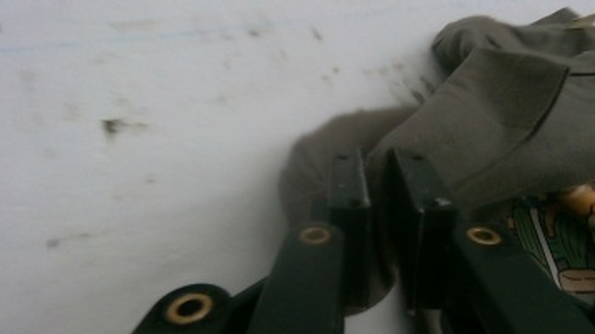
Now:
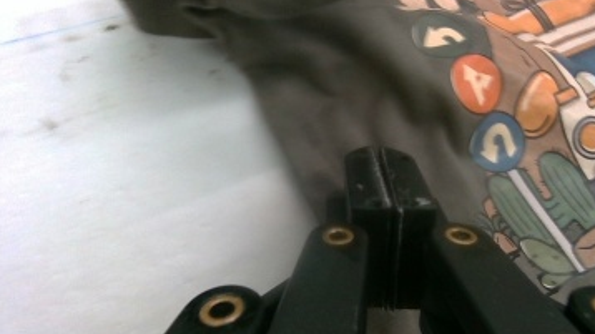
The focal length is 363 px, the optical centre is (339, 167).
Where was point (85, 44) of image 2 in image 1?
[236, 42]
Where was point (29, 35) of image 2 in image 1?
[197, 29]
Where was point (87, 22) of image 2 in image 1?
[235, 25]
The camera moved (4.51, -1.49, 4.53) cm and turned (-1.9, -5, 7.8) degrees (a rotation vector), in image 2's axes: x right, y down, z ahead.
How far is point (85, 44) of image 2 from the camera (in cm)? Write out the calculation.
Same point in image 1: (236, 42)
Lens distortion: small
With the camera's turn undone = (236, 42) rotated by (1.9, 5, -7.8) degrees = (252, 44)
Disparity in x = 252 - 85 = 167 px
Pixels from centre = 252 - 339 = -87 px
Depth = (focal length * move right - pixels from centre * move ahead) / disparity = (363 * 4.51 - (-87) * 4.53) / 167 = (1637.13 - (-394.11)) / 167 = 2031.24 / 167 = 12.2 cm
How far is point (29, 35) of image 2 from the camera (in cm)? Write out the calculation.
Same point in image 1: (197, 29)
Lens distortion: small
With the camera's turn undone = (197, 29) rotated by (1.9, 5, -7.8) degrees = (213, 38)
Disparity in x = 213 - 29 = 184 px
Pixels from centre = 213 - 339 = -126 px
Depth = (focal length * move right - pixels from centre * move ahead) / disparity = (363 * 4.51 - (-126) * 4.53) / 184 = (1637.13 - (-570.78)) / 184 = 2207.91 / 184 = 12.0 cm
